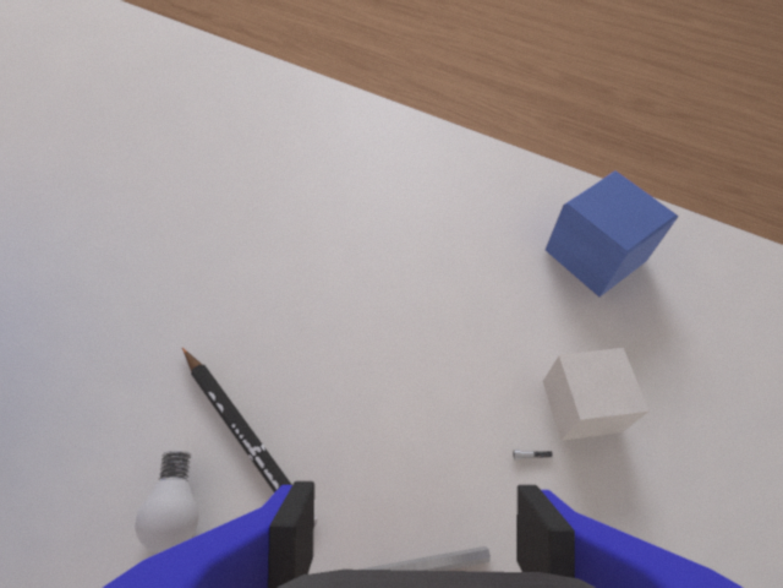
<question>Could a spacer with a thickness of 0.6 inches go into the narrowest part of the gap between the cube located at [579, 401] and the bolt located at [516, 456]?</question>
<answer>nope</answer>
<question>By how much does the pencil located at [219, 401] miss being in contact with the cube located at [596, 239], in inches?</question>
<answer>7.1</answer>
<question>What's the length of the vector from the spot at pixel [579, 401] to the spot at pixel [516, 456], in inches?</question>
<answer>1.5</answer>
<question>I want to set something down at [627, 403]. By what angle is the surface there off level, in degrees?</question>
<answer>0</answer>
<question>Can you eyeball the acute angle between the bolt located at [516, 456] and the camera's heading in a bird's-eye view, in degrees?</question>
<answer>90</answer>
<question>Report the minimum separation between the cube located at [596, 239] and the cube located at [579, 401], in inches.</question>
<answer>1.7</answer>
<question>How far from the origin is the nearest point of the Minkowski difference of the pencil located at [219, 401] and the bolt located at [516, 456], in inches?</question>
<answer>3.5</answer>
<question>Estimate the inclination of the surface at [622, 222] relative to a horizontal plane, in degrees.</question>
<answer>0</answer>
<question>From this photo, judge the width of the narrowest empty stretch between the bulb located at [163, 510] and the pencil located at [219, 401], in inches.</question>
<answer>0.7</answer>
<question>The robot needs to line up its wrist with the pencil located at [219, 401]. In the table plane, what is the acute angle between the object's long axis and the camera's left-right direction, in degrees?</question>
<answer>49</answer>
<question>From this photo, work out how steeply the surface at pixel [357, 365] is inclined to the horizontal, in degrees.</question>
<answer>0</answer>
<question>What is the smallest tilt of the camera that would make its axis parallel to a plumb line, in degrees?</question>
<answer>33</answer>
